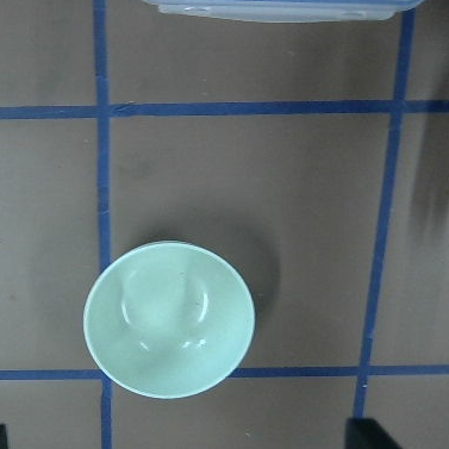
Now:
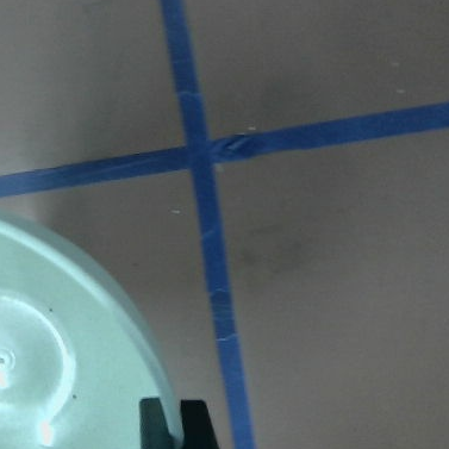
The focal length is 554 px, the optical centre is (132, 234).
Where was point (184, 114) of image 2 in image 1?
[97, 88]
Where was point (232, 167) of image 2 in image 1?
[119, 120]
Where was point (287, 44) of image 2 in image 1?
[154, 61]
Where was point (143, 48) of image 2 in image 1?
[80, 48]
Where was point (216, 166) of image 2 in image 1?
[111, 118]
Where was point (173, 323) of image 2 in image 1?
[77, 200]
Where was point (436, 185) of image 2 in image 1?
[215, 143]
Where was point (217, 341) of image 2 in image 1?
[100, 212]
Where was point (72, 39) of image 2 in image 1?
[41, 36]
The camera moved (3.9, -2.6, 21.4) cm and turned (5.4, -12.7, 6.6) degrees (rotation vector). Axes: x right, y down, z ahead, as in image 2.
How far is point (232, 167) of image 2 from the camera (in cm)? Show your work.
In image 1: (119, 120)
Lens distortion: small
With the camera's turn undone = (119, 120) rotated by (-5.4, 12.7, -6.6) degrees = (232, 167)
Shift in x = 232 - 232 = 0 px, too small to triangulate
Depth by eye ≈ 23.8 cm
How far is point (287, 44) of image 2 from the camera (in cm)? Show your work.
In image 1: (154, 61)
Lens distortion: small
With the camera's turn undone = (154, 61) rotated by (-5.4, 12.7, -6.6) degrees = (260, 104)
Shift in y = 104 - 44 = 60 px
Pixels from centre = 104 - 234 = -130 px
Depth = (focal length · move down - pixels from centre · move ahead) / shift = (554 · (-2.6) - (-130) · 21.4) / 60 = (-1440.4 - (-2782)) / 60 = 1341.6 / 60 = 22.4 cm
